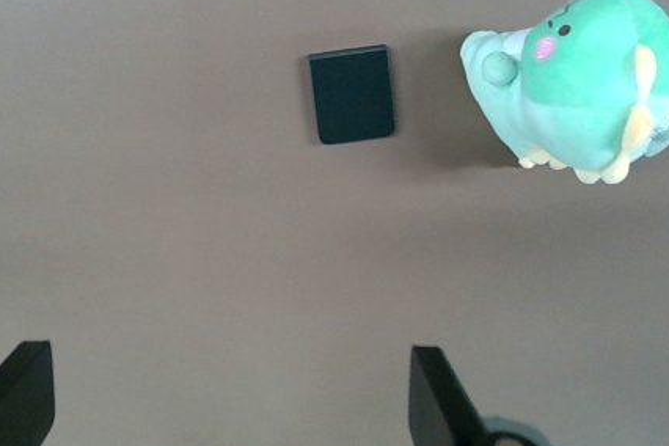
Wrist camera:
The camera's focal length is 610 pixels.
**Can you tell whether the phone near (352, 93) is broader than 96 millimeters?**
no

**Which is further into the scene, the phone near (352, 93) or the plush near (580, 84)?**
phone

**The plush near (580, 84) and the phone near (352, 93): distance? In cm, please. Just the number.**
21.3

